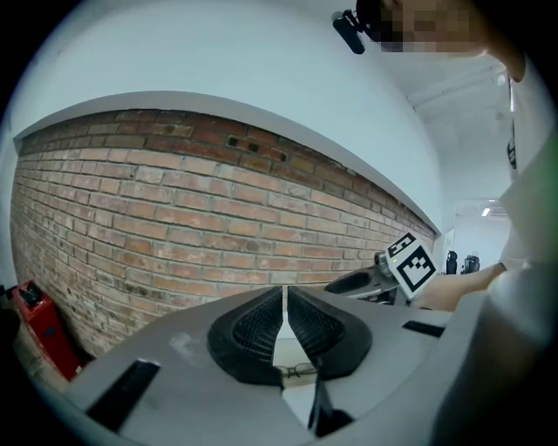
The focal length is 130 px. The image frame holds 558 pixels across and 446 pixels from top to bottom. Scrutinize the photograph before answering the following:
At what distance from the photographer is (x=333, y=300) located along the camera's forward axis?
77mm

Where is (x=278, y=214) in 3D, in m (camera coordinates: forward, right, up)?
(0.478, -0.009, 0.031)

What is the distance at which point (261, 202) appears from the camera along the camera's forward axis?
0.454 metres

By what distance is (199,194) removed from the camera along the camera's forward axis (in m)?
0.380

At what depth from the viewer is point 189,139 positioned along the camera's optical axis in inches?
13.80

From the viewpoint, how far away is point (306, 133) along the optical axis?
1.250 feet

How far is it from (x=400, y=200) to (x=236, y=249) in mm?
1057

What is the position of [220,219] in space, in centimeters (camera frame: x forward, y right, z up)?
(40.7, -19.9, 1.0)

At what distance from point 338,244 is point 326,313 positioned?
0.581 meters

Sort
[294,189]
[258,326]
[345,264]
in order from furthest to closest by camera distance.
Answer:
[345,264]
[294,189]
[258,326]

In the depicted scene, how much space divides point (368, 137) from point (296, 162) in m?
0.355

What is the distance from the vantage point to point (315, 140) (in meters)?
0.409

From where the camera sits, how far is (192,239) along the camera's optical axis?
37.6 centimetres

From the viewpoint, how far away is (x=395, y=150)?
559 millimetres

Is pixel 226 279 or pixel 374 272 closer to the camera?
pixel 374 272

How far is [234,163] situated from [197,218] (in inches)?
8.71

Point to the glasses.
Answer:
(296,370)
